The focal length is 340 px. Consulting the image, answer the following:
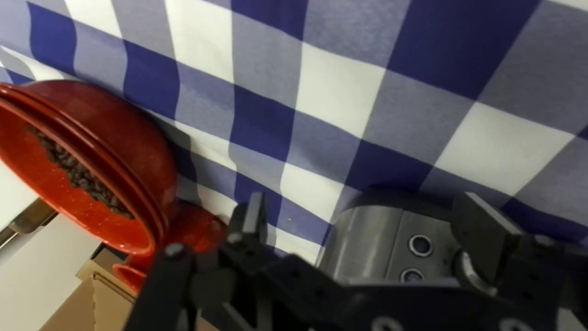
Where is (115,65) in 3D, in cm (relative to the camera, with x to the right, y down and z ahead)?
(-12.1, -6.8, 22.8)

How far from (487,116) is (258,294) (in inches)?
4.65

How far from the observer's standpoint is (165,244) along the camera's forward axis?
0.28 metres

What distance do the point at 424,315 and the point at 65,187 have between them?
1.107ft

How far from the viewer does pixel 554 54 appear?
11.8 centimetres

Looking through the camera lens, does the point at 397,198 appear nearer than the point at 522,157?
No

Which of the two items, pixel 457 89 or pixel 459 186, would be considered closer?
pixel 457 89

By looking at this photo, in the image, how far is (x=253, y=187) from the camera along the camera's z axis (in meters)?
0.27

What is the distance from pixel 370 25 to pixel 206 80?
105 mm

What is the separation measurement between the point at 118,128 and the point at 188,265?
157 mm

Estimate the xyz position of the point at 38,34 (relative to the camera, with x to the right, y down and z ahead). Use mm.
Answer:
(-182, -94, 240)

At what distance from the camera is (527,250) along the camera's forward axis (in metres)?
0.11

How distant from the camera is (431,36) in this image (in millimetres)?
131

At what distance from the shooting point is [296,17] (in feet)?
0.49

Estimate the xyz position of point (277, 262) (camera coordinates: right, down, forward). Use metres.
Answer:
(-0.005, 0.028, 0.097)

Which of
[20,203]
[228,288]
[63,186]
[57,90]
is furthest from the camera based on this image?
[20,203]

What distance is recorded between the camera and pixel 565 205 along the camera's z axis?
6.18 inches

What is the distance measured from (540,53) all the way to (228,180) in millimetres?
216

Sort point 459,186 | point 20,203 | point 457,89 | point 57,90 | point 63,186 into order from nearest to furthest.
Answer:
1. point 457,89
2. point 459,186
3. point 57,90
4. point 63,186
5. point 20,203

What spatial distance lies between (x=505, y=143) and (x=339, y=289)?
0.362ft

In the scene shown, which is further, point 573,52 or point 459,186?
point 459,186

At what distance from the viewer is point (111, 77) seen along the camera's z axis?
236 mm

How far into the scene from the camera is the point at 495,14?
0.12 meters
